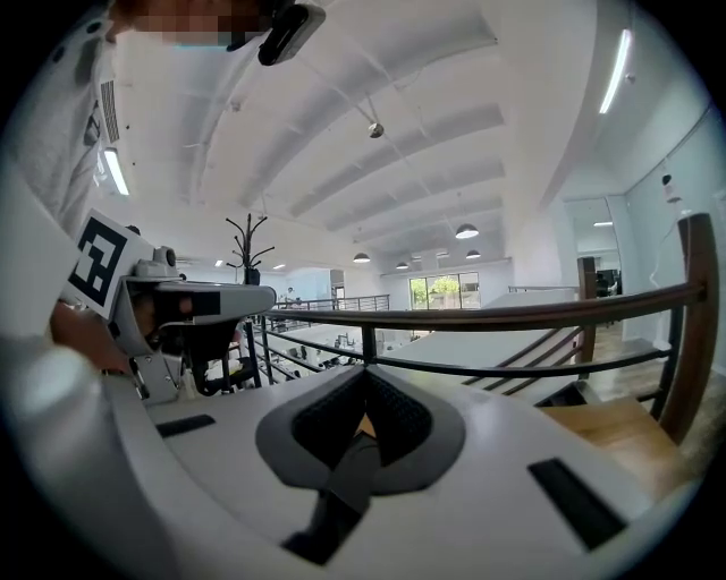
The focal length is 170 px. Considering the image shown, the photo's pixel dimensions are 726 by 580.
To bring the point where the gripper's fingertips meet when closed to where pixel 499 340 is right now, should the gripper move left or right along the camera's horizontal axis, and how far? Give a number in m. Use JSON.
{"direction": "right", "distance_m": 1.621}

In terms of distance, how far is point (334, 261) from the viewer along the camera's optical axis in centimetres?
629.5

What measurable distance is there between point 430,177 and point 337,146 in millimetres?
2304

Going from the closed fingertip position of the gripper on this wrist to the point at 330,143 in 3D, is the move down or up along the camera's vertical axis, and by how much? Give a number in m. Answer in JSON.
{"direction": "up", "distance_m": 2.741}

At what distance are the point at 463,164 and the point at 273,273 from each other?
660.3 cm

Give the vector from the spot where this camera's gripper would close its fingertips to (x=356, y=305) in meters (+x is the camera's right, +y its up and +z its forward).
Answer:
(-0.315, -0.793, 6.533)

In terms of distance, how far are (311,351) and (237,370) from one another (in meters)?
5.67

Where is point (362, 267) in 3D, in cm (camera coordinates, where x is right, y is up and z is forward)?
(-10.3, 63.8, 682.7)

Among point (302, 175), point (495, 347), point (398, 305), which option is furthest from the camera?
point (398, 305)

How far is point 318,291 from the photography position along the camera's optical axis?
21.098 feet

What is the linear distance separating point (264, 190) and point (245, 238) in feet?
12.11

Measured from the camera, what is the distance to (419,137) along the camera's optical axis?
2.59 m

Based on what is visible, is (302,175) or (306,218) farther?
(306,218)

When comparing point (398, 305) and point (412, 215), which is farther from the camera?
point (398, 305)

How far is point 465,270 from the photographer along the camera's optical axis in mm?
5857

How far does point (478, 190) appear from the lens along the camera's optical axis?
12.521ft

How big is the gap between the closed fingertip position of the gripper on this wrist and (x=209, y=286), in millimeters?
122

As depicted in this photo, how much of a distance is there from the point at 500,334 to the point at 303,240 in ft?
19.19

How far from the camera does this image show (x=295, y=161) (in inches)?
118.61

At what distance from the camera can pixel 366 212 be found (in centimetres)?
513.1

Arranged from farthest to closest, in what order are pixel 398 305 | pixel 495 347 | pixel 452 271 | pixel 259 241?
pixel 398 305
pixel 452 271
pixel 259 241
pixel 495 347

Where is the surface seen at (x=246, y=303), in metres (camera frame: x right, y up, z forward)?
(-0.101, -0.017, 0.129)

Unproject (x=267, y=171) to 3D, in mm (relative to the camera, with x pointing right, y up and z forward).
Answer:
(-2129, 2446, 3035)

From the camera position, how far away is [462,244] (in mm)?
5903

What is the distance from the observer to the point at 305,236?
18.604ft

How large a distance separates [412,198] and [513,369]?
4781mm
